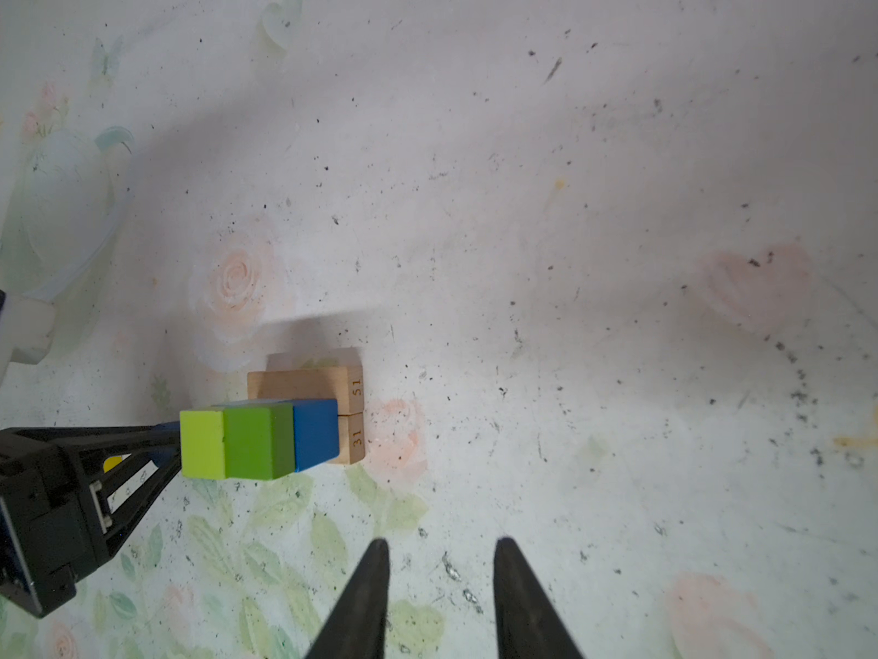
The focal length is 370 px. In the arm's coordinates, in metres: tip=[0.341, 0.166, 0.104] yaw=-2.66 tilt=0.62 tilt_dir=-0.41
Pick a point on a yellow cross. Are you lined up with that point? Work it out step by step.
Yellow cross: at (851, 445)
Spot straight below the gripper: (515, 460)
Offset right in the picture ~ 0.122 m
Offset up in the picture ~ 0.018 m
Picture right, in the arm's axes = (cos(yaw), sin(yaw)) = (cos(-2.66), sin(-2.66)) = (-0.886, -0.463)
Picture up, in the arm's axes = (-sin(yaw), cos(yaw)) = (0.463, -0.886)
Move = offset right * picture right + offset up * picture up = 0.122 * (-0.886, -0.463) + 0.018 * (0.463, -0.886) = (-0.100, -0.072) m
New position = tip + move = (0.341, 0.166) + (-0.100, -0.072) = (0.241, 0.094) m
Distance to move = sqrt((-0.100)**2 + (-0.072)**2) = 0.123 m
Lined up (within 0.02 m)? 0.123 >= 0.02, so no
